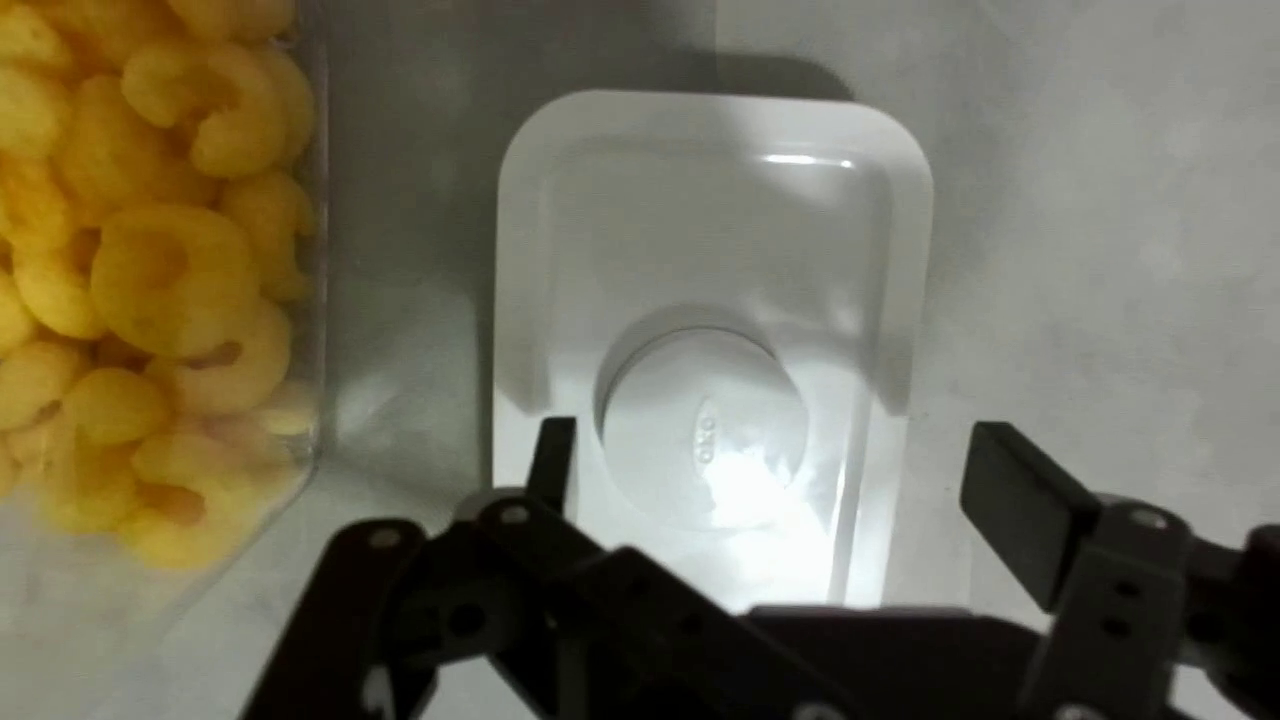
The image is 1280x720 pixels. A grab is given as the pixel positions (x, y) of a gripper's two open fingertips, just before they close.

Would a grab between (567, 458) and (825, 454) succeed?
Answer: Yes

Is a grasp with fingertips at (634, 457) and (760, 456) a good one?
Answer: No

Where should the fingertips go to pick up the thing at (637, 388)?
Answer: [[569, 474], [830, 367]]

